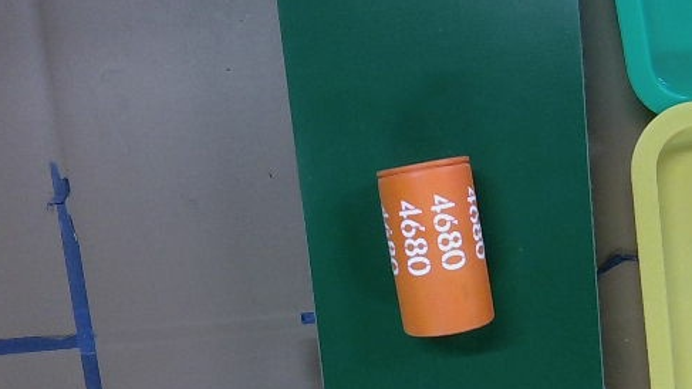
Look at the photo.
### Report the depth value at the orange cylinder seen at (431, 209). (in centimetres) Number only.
30.4

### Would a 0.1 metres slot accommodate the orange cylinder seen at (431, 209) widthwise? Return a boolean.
True

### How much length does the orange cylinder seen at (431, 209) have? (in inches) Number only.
3.3

